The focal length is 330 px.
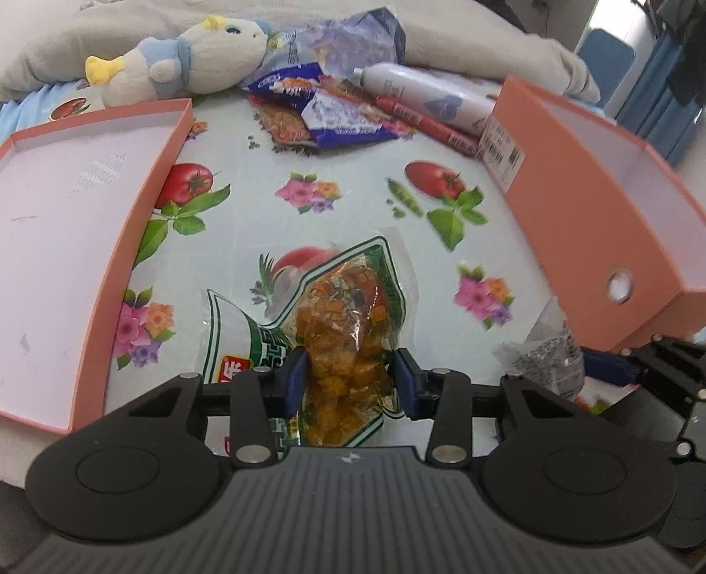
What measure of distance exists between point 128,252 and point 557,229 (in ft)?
1.160

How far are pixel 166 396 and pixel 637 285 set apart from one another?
0.895ft

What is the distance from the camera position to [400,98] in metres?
0.397

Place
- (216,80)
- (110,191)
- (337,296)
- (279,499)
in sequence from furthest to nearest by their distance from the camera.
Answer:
(216,80), (110,191), (337,296), (279,499)

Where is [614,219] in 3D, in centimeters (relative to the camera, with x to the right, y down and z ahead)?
(19.9, -5.0, 19.1)

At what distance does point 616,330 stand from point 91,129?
1.909ft

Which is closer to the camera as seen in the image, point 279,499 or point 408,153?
point 279,499

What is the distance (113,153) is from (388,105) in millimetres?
346

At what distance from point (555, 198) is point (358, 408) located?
10.18 inches

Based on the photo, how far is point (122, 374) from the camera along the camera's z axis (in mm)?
167

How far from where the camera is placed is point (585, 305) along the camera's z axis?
22.8 centimetres

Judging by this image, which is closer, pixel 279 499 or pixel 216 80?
pixel 279 499

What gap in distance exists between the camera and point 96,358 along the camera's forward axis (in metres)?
0.148

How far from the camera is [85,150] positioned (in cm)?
27.1

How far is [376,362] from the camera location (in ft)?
0.461

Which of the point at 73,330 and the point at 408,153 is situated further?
the point at 408,153

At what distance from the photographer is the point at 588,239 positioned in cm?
22.2

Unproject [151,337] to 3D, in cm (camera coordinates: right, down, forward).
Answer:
(-13.0, 3.3, 18.5)

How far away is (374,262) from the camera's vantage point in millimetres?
158

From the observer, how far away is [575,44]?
1236 millimetres

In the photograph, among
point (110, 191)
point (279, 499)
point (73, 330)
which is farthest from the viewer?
point (110, 191)

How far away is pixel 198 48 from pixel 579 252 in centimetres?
46.2

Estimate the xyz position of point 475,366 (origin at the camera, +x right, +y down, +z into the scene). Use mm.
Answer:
(85, 56, 218)
